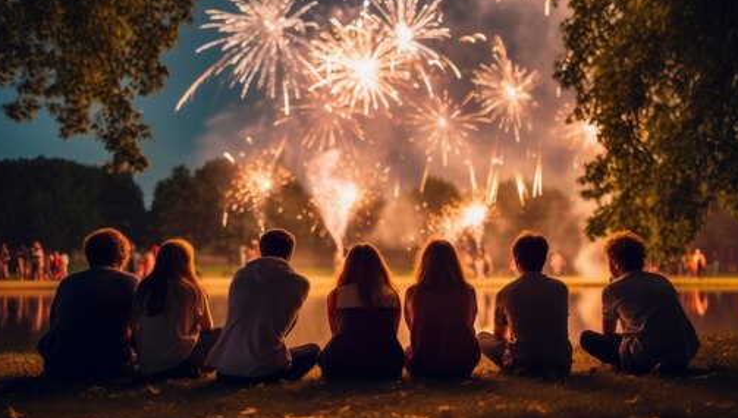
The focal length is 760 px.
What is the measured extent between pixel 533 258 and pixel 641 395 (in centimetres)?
196

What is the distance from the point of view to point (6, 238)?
78.8 meters

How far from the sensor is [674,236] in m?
14.1

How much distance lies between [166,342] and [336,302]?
1.88m

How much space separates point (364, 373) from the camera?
308 inches

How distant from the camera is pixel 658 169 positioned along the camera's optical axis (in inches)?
548

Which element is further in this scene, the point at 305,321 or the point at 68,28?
the point at 305,321

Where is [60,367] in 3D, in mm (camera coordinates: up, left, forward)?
(-1639, 3187, 7920)

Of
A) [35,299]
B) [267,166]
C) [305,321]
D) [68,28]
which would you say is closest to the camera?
[68,28]

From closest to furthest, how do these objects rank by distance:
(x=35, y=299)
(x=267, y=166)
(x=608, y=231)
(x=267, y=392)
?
(x=267, y=392), (x=608, y=231), (x=35, y=299), (x=267, y=166)

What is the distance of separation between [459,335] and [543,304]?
0.93 metres

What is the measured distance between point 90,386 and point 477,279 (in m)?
46.9

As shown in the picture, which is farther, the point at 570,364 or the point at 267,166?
the point at 267,166

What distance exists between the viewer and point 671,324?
7.77m

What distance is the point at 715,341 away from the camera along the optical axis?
12319mm

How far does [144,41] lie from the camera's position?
12718 millimetres

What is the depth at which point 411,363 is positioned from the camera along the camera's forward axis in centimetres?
812

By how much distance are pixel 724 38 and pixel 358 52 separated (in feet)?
61.4

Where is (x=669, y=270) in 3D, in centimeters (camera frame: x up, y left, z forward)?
(-461, -2252, 5731)

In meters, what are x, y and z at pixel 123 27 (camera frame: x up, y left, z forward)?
(2.86, 3.86, 12.01)

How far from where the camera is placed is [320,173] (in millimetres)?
59821

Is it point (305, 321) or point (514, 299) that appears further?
point (305, 321)

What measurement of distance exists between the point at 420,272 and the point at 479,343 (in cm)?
121
